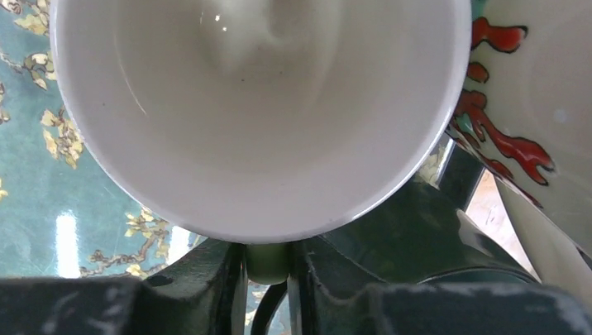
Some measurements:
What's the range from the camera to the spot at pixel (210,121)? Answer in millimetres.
112 millimetres
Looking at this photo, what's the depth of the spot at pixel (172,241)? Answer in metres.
0.211 metres
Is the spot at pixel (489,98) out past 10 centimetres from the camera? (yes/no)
No
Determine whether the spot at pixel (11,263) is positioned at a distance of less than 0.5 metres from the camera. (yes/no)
Yes
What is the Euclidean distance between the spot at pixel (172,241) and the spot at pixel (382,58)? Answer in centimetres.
16.7 centimetres
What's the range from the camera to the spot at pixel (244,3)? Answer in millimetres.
138 millimetres
